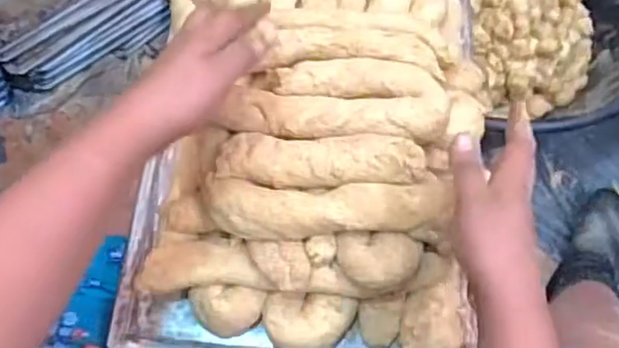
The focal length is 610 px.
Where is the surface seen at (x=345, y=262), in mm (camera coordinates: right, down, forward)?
(29, 71, 499)

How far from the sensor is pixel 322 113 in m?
0.51

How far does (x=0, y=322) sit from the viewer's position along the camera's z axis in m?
0.32

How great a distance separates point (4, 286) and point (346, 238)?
254mm

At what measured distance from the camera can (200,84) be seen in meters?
0.40

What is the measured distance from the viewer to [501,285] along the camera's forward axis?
391 millimetres

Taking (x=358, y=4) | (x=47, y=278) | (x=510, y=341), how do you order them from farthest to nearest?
(x=358, y=4), (x=510, y=341), (x=47, y=278)

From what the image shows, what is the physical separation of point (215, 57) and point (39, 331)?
199mm

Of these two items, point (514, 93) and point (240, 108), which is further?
point (514, 93)

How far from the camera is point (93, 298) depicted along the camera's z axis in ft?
1.84

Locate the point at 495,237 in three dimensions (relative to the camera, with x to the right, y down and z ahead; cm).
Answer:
(12.1, 4.1, 40.1)

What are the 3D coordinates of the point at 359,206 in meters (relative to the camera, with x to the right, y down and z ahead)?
(0.039, 0.025, 0.478)

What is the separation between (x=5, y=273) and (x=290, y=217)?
0.21 meters

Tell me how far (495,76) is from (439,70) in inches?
16.67

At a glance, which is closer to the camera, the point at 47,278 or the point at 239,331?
the point at 47,278

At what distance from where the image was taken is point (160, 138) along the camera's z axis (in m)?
0.39

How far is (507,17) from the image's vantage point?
900mm

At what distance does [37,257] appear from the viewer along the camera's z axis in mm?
336

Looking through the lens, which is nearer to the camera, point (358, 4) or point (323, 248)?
point (323, 248)

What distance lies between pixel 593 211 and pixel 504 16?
0.31 m

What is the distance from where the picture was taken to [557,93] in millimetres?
948

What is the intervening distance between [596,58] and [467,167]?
70.5 centimetres

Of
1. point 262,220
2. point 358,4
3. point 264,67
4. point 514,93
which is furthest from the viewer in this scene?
point 514,93
